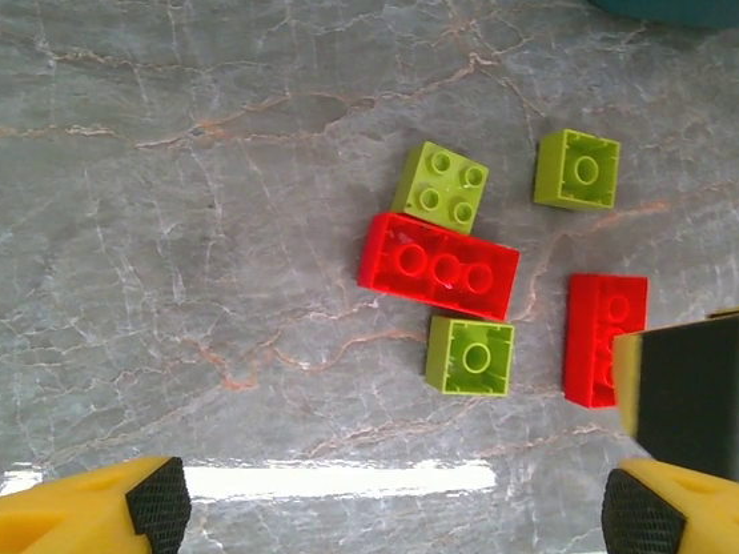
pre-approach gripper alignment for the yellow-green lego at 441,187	right 1.8 centimetres, then up 1.5 centimetres
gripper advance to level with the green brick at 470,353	12.9 centimetres
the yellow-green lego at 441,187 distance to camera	21.8 centimetres
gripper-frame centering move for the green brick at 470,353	right 3.3 centimetres, then down 5.5 centimetres
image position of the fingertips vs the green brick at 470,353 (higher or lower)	lower
